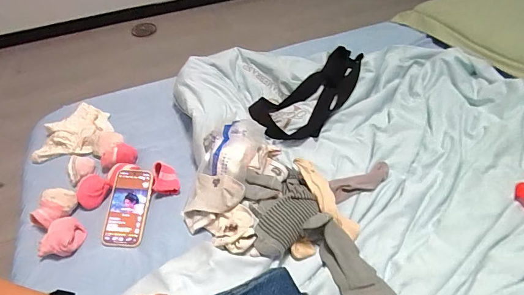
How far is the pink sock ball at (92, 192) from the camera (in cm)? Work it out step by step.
Opposite edges: (92, 173), (92, 209)
Actual size ≈ 7.8 cm
Size in pixels = 209 - 173 = 36 px
Focal length ≈ 350 px
Distance = focal length * actual size / size in pixels = 350 * 7.8 / 36 = 75.8 cm
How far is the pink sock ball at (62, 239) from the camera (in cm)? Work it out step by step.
Opposite edges: (42, 237), (86, 237)
Actual size ≈ 8.6 cm
Size in pixels = 86 - 42 = 44 px
Distance = focal length * actual size / size in pixels = 350 * 8.6 / 44 = 68.4 cm
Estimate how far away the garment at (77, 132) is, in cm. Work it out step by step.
Opposite edges: (31, 160), (109, 113)
Actual size ≈ 23.6 cm
Size in pixels = sqrt((109 - 31)^2 + (160 - 113)^2) = 91 px
Distance = focal length * actual size / size in pixels = 350 * 23.6 / 91 = 90.8 cm
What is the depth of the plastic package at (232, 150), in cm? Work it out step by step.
Opposite edges: (201, 172), (257, 124)
Actual size ≈ 15.2 cm
Size in pixels = sqrt((257 - 201)^2 + (172 - 124)^2) = 74 px
Distance = focal length * actual size / size in pixels = 350 * 15.2 / 74 = 71.9 cm
